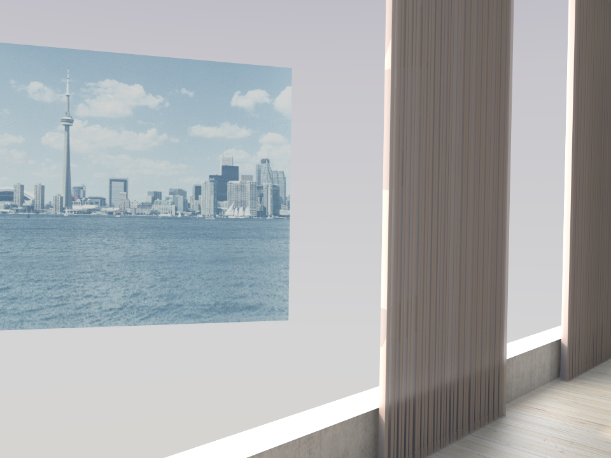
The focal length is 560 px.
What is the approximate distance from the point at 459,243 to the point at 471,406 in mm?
826

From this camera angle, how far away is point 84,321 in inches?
1179

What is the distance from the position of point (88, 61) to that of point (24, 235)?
9.72 meters

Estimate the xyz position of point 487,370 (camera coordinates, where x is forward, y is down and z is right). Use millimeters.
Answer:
(2928, 732, 942)

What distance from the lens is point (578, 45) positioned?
3.77 meters

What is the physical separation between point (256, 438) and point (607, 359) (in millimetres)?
3419

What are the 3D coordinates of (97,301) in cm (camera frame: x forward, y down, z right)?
(3008, 386, -1115)

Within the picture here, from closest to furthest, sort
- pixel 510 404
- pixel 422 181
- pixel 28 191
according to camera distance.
1. pixel 422 181
2. pixel 510 404
3. pixel 28 191

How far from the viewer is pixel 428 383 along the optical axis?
8.32 ft

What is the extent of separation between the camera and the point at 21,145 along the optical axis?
28.9m

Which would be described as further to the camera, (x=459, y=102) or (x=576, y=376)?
(x=576, y=376)

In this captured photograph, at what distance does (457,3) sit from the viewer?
2648mm

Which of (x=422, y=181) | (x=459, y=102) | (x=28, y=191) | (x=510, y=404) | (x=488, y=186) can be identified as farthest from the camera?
(x=28, y=191)

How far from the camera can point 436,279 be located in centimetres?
256

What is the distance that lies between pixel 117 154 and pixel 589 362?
29.2 m

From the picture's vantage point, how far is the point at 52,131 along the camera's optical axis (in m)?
29.3

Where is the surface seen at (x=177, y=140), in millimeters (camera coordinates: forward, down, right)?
(31049, -4897, -7072)

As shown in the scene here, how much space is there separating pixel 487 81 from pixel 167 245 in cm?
2947

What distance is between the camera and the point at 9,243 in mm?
28847

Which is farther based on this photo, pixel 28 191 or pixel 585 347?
pixel 28 191

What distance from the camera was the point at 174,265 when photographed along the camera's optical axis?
102ft

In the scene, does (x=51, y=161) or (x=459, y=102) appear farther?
(x=51, y=161)

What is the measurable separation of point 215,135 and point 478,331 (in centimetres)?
2993
